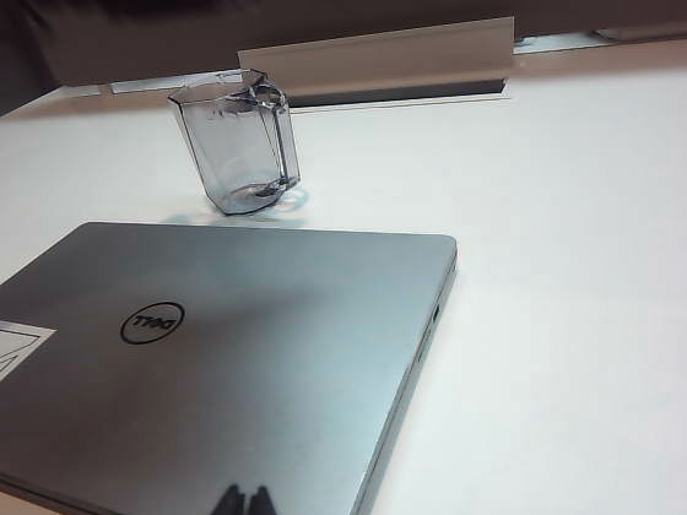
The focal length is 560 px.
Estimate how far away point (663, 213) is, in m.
0.36
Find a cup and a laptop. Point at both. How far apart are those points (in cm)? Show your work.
Cup: at (233, 113), depth ≈ 43.0 cm
Laptop: at (156, 367), depth ≈ 30.1 cm
Difference across the image ≈ 18.0 cm
Depth difference = 43.0 - 30.1 = 12.9 cm
Straight-line distance = √(difference across the image² + depth difference²) = √(18.0² + 12.9²) = 22.1 cm
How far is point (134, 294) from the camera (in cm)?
36.7
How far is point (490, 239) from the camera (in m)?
0.38
